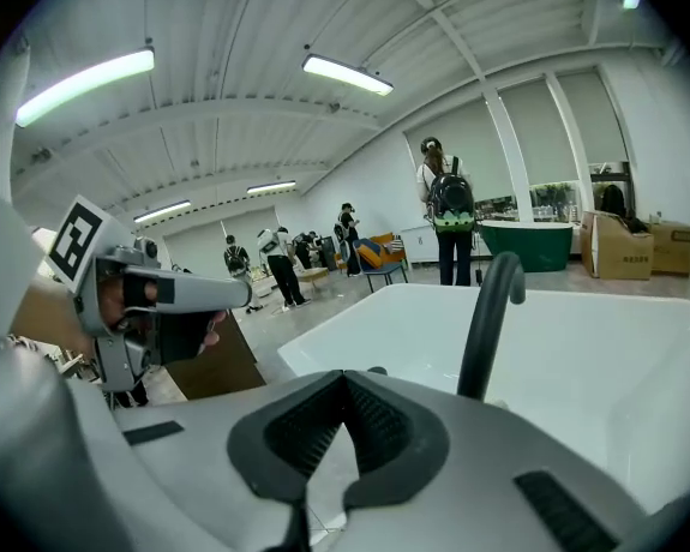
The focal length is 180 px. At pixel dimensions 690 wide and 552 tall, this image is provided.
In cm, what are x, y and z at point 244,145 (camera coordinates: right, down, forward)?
(-158.4, -204.8, 229.3)

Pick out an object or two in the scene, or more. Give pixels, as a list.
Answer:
- faucet (491, 315)

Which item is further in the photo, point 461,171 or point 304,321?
point 304,321

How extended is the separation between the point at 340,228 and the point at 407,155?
1.849 meters

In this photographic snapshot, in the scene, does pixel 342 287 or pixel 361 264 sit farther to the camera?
pixel 342 287

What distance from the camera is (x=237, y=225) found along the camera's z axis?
169.27 inches

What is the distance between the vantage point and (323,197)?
4878 mm

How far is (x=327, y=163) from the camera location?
4.012 metres

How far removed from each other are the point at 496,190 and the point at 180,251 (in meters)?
6.475

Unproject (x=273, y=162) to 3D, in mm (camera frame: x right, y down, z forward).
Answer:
(-1456, -2294, 3197)

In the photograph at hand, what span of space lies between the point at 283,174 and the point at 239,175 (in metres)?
0.943

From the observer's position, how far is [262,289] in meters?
4.402

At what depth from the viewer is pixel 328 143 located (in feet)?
10.272

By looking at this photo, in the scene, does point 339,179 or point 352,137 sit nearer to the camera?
point 352,137

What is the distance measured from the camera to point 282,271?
288.3 centimetres

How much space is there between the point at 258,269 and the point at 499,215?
5.404 meters

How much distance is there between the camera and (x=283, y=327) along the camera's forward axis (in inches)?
89.36

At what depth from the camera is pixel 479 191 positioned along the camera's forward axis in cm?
228.5
